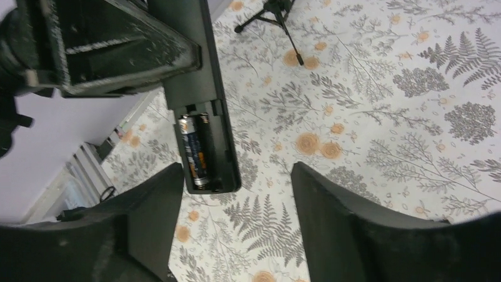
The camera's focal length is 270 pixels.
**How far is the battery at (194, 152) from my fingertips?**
29 mm.

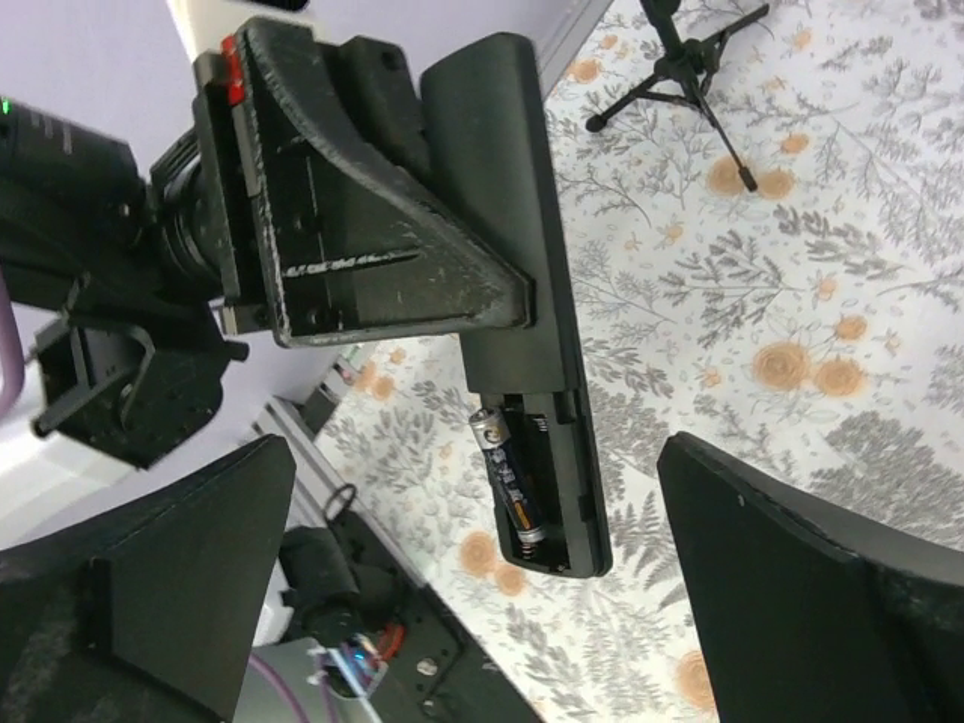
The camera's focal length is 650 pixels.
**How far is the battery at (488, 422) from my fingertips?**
38 mm.

